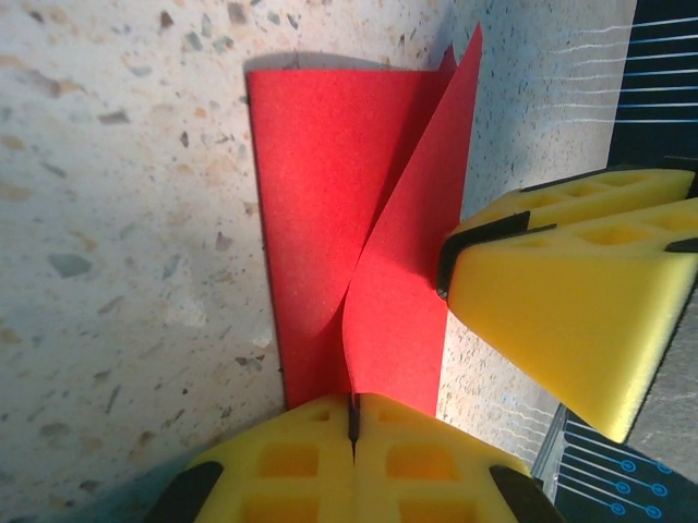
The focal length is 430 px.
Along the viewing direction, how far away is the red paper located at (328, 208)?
Approx. 3.2 inches
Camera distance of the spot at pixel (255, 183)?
Approx. 2.7 inches
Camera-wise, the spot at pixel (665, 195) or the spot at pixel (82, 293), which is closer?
The spot at pixel (82, 293)
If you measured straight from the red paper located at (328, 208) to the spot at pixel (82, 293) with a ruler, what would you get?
Approx. 1.7 inches
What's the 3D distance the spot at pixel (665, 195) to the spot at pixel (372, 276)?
Approx. 2.9 inches
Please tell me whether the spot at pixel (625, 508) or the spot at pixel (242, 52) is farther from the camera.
The spot at pixel (625, 508)
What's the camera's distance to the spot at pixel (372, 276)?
Approx. 3.8 inches
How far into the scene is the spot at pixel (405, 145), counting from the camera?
Approx. 3.9 inches
